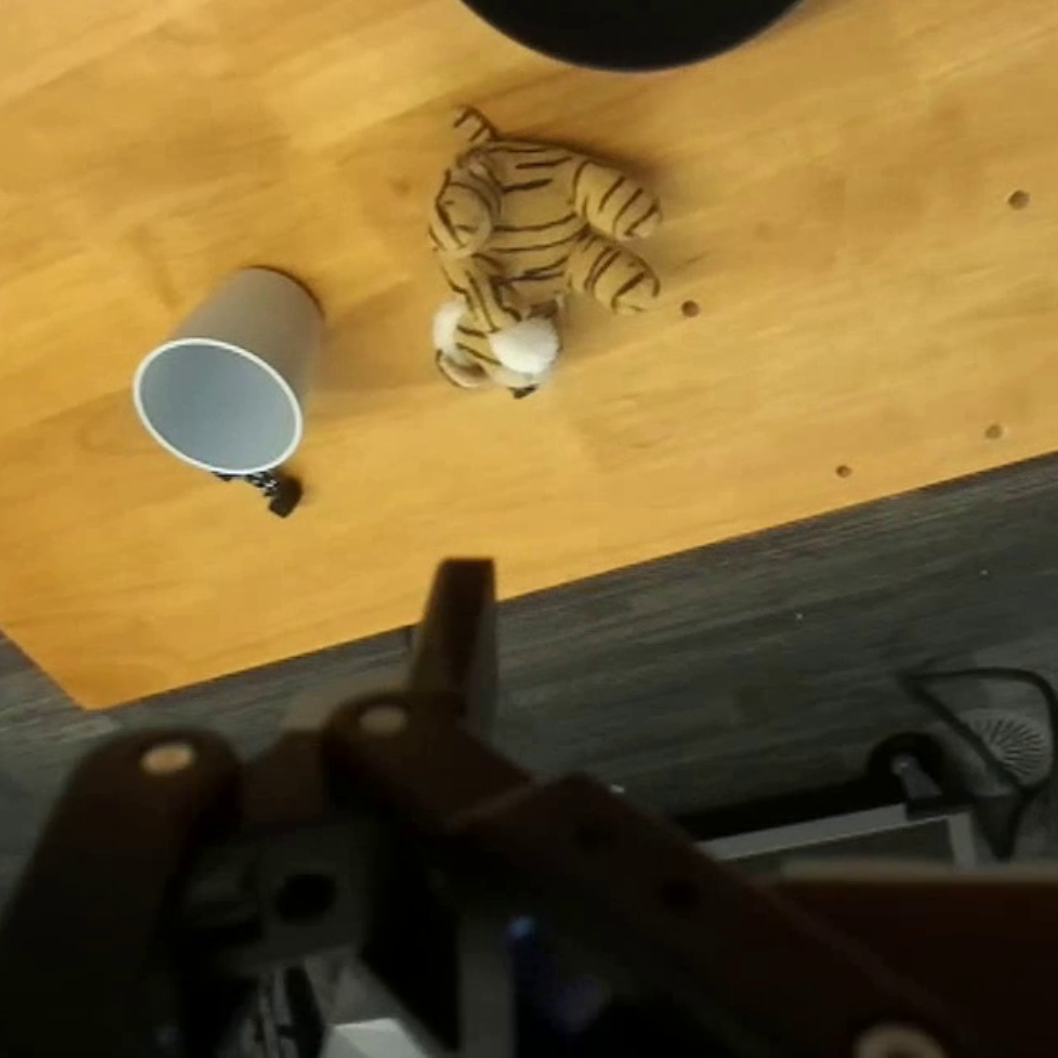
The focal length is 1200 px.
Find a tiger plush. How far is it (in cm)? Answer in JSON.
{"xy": [538, 208], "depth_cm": 51.6}
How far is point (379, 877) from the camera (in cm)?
11.6
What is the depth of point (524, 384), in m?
0.563
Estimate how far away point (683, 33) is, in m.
0.457
